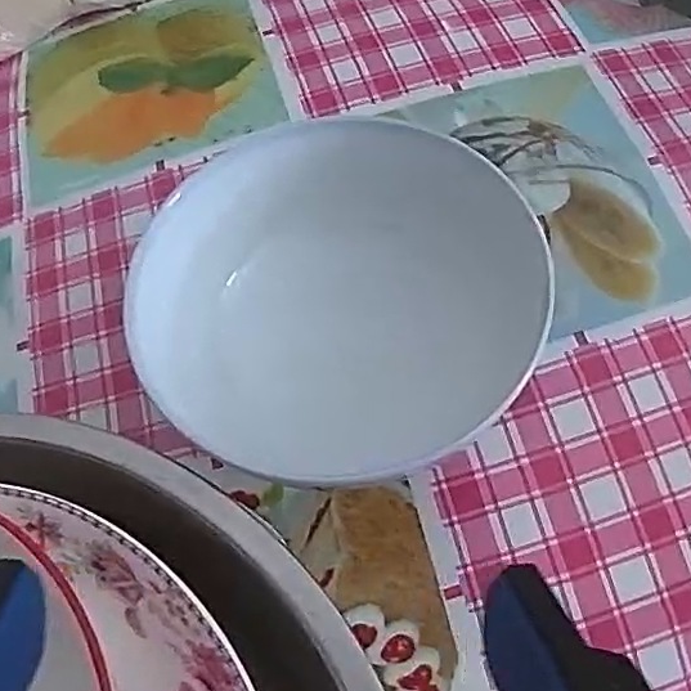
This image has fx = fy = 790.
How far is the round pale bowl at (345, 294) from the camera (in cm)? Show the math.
Physical size ≈ 11.4 cm
Opposite edges: (126, 302), (552, 302)
Size in the image = 552 - 126 = 426 px
Distance = focal length × physical size / size in the image = 790 × 11.4 / 426 = 21.1 cm
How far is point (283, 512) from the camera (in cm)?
23.6
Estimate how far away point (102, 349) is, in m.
0.277
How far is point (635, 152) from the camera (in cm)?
26.7
